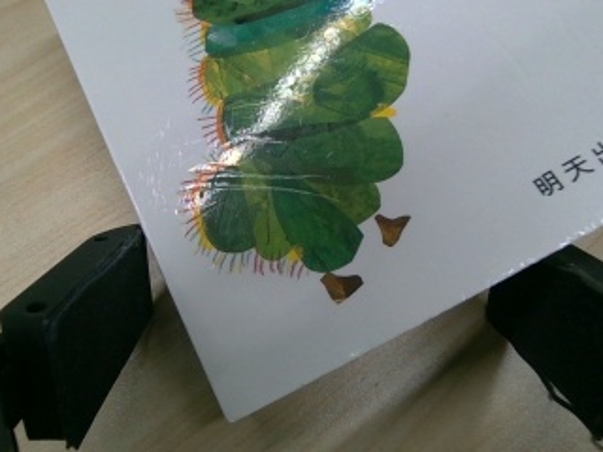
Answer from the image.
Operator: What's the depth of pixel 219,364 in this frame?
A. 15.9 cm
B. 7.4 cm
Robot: B
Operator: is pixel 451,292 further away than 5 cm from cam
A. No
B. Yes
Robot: B
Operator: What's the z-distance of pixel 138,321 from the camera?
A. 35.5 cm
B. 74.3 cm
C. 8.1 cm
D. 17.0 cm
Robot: C
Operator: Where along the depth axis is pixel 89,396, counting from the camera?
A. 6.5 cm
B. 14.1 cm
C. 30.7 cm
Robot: A
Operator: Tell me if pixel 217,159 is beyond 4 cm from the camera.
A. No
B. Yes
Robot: B
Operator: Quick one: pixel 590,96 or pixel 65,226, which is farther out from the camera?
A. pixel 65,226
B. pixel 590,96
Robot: A
